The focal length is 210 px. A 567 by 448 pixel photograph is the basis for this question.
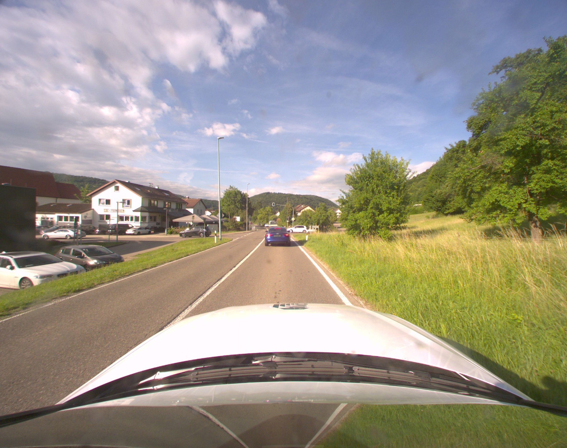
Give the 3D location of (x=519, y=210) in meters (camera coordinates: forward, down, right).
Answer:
(10.35, -0.56, 11.31)

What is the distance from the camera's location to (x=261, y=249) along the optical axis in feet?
42.5

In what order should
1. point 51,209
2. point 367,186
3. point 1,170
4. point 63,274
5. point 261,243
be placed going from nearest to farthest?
point 63,274
point 367,186
point 261,243
point 51,209
point 1,170

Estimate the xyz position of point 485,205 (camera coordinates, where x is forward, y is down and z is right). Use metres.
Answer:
(10.65, -0.85, 9.92)

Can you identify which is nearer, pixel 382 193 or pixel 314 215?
pixel 382 193

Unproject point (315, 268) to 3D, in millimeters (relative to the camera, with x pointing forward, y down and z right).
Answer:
(7225, 1536, 974)

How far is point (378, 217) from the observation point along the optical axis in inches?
514

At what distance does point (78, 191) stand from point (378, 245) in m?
80.8

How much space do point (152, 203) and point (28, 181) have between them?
3350cm

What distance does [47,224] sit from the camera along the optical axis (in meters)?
40.1

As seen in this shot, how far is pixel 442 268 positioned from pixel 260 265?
18.6ft

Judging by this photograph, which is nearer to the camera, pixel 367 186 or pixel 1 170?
pixel 367 186

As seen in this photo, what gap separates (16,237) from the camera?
56.2 ft

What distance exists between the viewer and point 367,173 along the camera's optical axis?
47.5 feet

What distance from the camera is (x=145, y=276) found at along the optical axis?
641 centimetres

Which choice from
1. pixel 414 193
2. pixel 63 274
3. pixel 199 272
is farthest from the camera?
pixel 414 193

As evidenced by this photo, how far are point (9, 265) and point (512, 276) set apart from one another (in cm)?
1778

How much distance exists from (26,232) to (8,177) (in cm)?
5293

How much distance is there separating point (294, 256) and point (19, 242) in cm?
2346

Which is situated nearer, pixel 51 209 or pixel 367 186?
pixel 367 186

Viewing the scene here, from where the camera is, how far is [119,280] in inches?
239

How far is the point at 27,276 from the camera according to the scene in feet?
29.4

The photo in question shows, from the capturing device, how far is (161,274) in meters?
6.62
